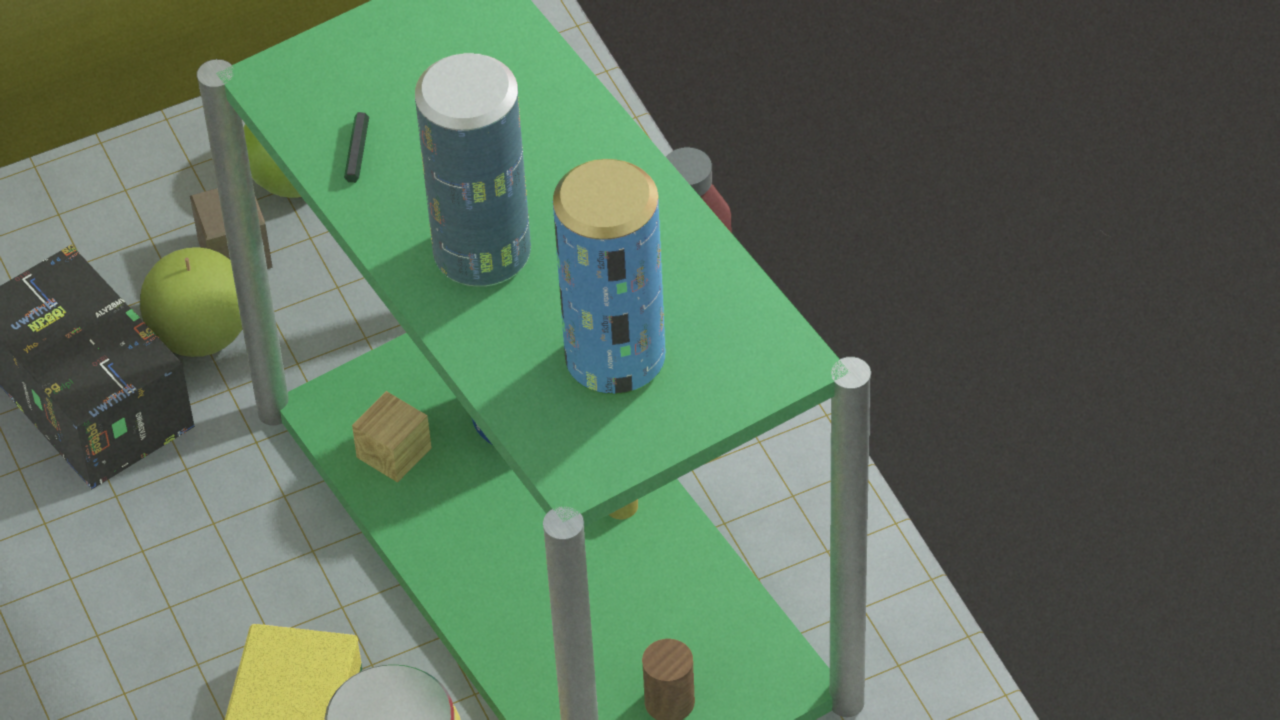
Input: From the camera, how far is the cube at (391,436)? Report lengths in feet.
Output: 8
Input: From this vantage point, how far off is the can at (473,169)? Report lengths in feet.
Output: 7
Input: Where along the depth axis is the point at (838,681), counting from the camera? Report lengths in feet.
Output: 8
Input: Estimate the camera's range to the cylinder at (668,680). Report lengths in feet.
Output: 7
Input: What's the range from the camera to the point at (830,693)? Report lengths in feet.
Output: 8
